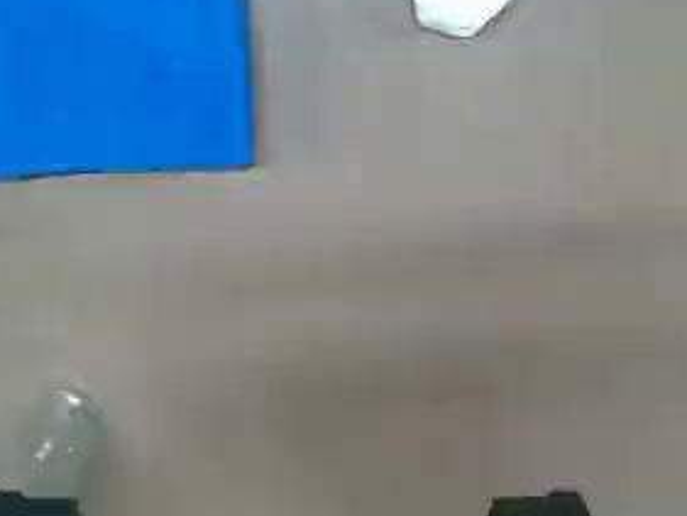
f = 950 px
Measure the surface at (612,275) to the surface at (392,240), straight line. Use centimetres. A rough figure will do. 14cm
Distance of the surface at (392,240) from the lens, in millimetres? 612mm
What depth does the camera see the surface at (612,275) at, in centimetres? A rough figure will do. 61cm
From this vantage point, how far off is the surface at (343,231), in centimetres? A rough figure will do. 61cm
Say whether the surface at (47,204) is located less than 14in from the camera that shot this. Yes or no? no
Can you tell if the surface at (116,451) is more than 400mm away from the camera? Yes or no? yes
